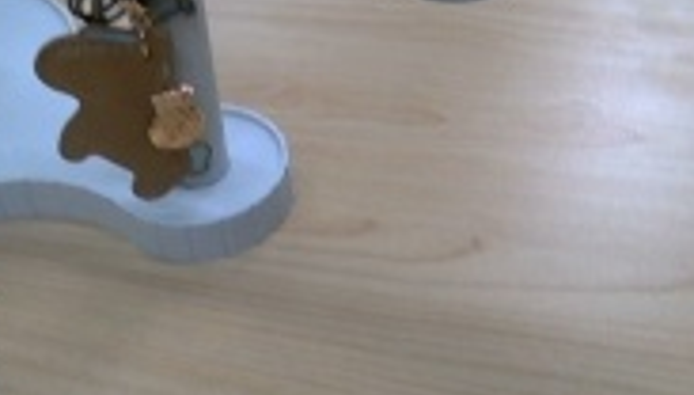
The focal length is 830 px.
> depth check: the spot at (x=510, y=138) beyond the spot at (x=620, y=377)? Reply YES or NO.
YES
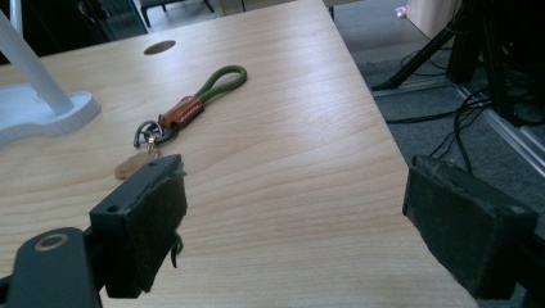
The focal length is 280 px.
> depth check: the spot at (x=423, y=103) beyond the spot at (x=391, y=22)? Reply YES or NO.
NO
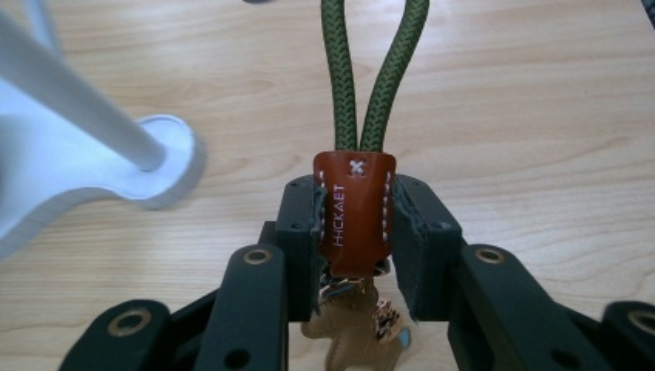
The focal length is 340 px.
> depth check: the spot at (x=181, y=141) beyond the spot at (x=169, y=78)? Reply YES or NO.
NO
